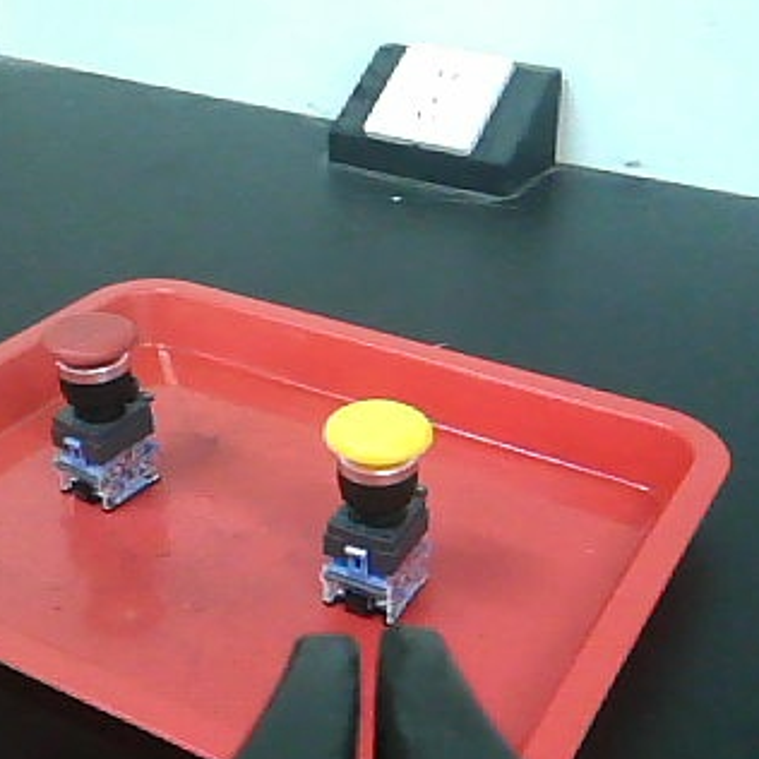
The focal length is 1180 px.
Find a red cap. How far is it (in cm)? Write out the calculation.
Location: (82, 339)
Endpoints: (42, 339), (135, 339)
Size in the image = 135 - 42 = 93 px
Physical size: about 3.8 cm
Distance = focal length * physical size / size in the image = 1180 * 3.8 / 93 = 48.2 cm
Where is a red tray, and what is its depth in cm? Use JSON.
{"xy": [162, 611], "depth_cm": 44.9}
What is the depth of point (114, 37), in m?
1.051
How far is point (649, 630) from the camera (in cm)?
44.7
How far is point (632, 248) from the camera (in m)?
0.752
